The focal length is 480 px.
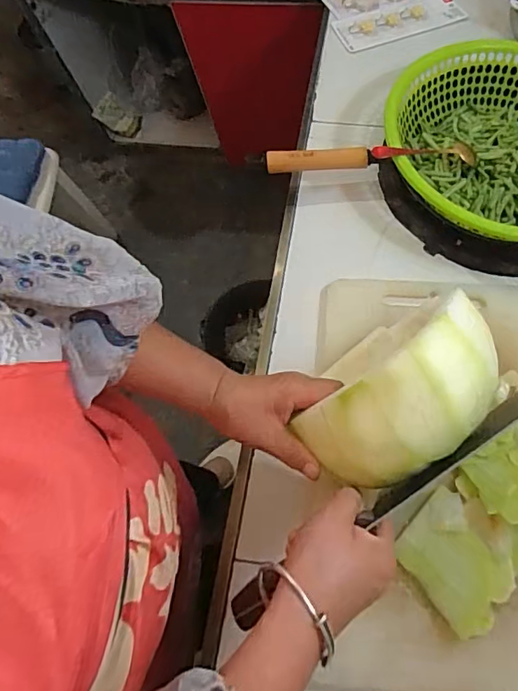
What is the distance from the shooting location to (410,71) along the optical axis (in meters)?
0.598

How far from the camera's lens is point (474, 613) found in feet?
1.632

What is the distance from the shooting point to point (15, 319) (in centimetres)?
31.3

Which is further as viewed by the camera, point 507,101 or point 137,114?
point 137,114

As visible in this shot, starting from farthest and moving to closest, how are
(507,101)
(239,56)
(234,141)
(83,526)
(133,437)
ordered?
(234,141)
(239,56)
(507,101)
(133,437)
(83,526)

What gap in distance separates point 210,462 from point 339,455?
3.085 feet

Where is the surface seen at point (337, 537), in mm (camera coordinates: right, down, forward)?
(61, 126, 383)

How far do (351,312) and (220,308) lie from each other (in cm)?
69.8

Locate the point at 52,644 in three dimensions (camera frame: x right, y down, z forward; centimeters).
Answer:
(-8.7, 12.4, 28.0)

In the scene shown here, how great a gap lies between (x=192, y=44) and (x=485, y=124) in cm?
87.7

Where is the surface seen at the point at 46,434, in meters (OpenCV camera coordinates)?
(-0.109, 0.038, 0.301)

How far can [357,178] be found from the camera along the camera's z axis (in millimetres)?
671

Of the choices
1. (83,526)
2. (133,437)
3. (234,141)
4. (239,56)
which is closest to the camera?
(83,526)

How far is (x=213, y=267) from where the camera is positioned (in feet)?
5.052

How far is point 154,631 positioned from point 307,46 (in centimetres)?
109.1

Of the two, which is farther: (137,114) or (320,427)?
(137,114)

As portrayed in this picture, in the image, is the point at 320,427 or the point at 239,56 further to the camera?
the point at 239,56

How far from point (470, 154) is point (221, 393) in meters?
0.454

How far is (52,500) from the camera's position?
0.295m

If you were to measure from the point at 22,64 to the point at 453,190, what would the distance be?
1798mm

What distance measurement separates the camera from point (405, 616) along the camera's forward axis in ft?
1.708

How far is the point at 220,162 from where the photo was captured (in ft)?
5.239

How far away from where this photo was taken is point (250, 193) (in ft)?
5.348
